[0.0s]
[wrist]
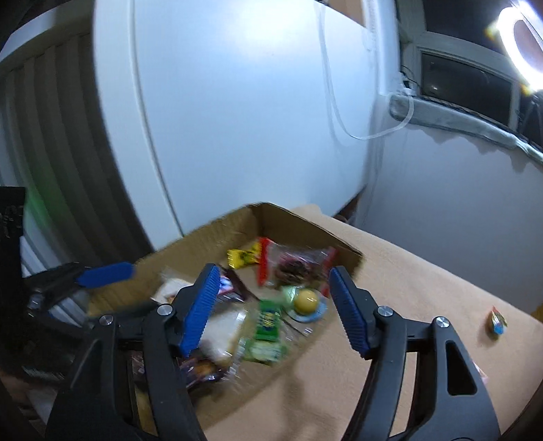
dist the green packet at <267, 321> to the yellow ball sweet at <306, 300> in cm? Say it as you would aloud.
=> five centimetres
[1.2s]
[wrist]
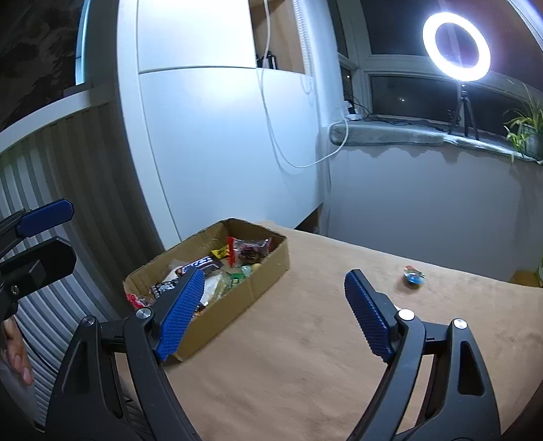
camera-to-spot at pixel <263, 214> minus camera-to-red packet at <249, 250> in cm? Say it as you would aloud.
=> twenty-two centimetres
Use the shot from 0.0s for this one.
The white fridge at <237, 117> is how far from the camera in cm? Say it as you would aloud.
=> twenty-four centimetres
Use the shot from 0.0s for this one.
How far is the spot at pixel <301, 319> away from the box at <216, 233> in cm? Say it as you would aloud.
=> fourteen centimetres
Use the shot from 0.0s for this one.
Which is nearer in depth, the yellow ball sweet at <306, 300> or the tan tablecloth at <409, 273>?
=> the yellow ball sweet
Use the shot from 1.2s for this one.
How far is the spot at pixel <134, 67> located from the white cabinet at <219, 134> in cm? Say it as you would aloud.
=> twenty-four centimetres
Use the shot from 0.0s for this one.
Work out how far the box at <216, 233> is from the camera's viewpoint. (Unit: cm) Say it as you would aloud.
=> twenty-six centimetres
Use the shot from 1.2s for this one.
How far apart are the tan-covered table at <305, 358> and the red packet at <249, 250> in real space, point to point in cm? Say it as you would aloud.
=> twenty-one centimetres
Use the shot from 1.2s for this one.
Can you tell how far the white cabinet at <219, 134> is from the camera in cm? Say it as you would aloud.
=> forty-two centimetres
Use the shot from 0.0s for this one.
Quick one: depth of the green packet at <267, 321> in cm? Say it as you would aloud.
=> twenty centimetres
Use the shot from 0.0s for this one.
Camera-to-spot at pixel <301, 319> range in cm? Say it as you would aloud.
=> twenty centimetres
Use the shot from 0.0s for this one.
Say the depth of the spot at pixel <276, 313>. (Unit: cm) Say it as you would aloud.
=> twenty centimetres
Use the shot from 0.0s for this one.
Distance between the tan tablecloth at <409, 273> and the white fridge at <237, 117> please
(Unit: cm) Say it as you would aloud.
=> thirty centimetres
